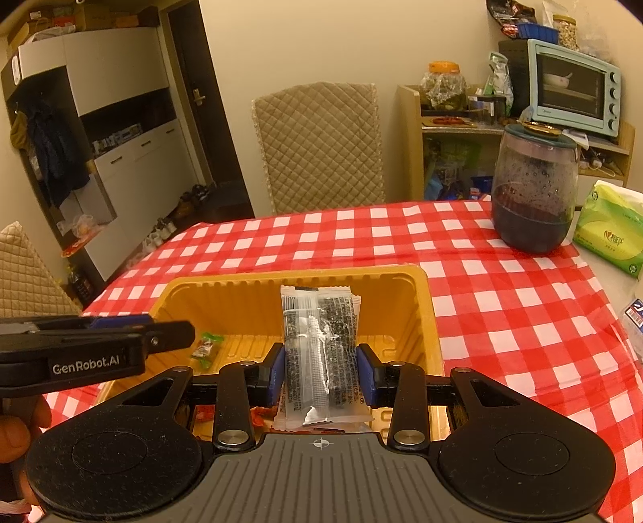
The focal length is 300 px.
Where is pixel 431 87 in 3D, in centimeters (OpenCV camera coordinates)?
(37.8, -65.3, 83.2)

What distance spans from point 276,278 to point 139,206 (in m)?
2.38

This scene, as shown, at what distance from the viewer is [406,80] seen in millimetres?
946

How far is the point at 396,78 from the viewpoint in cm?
94.8

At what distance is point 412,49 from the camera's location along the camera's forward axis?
86.1cm

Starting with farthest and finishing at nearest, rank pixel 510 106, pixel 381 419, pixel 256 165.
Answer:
pixel 256 165, pixel 510 106, pixel 381 419

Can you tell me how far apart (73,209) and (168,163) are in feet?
3.37

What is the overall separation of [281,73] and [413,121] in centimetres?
59.6

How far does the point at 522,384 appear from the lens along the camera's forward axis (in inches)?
8.17

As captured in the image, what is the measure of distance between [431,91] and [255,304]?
37.61 inches

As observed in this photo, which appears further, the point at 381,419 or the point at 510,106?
the point at 510,106

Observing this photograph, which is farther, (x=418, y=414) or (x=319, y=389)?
(x=319, y=389)

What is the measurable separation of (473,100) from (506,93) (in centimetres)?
20.5

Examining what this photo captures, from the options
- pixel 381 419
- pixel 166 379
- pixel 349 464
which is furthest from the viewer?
pixel 381 419

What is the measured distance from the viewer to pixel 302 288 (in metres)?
0.16

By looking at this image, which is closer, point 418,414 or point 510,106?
point 418,414

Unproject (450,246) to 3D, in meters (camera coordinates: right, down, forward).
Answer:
(0.172, -0.042, 0.374)

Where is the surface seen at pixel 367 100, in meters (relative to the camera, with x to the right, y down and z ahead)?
(0.153, -0.584, 0.857)

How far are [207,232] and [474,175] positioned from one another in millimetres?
1075

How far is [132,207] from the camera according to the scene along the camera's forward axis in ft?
6.58

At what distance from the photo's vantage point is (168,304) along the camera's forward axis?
0.960 feet

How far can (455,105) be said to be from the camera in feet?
2.66

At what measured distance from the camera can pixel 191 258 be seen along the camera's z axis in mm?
469
